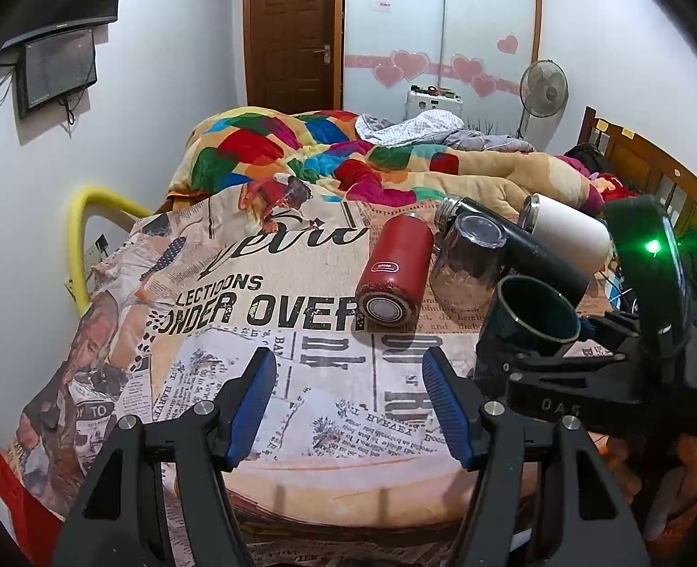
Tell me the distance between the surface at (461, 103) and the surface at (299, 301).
1.83 m
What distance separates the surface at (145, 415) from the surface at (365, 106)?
2.18 m
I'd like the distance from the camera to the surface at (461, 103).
1.45 m
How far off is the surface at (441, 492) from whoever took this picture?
0.16 m
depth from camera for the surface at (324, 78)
2.08 m
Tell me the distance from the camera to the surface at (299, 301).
0.30 m
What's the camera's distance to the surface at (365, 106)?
1.80 m
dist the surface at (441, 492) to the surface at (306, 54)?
2.87 m
